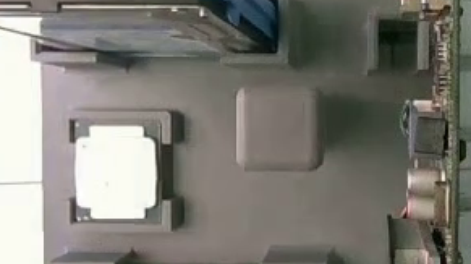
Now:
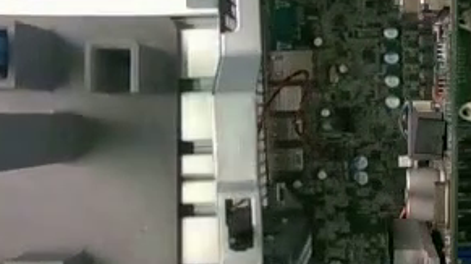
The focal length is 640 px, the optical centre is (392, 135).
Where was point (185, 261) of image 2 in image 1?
hidden
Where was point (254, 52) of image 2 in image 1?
out of view
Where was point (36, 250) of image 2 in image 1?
[283, 250]
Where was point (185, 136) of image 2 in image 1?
hidden
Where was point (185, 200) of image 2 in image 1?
hidden
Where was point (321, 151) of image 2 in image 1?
out of view
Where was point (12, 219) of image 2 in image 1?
[252, 215]
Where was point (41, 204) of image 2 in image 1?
[285, 199]
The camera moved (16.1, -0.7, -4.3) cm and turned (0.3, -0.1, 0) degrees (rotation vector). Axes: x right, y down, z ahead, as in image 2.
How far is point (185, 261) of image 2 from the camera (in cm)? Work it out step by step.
Match in image 1: hidden, so can't triangulate
Depth by eye ≈ 40.7 cm
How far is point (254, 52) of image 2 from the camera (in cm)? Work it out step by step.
Match in image 1: out of view, so can't triangulate
Depth by eye ≈ 25.2 cm
